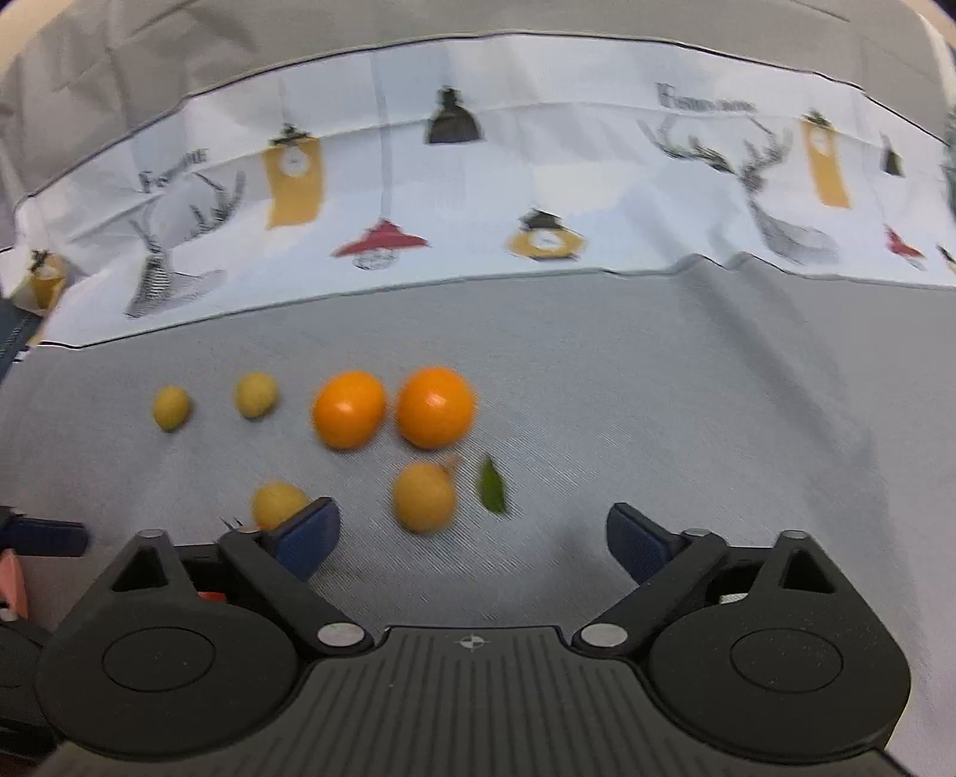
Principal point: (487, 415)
Operator: I need the 3D location of the green leaf in the camera's coordinate frame (x right, y down, z forward). What is it in cm?
Robot: (0.8, 4.1, 19.9)
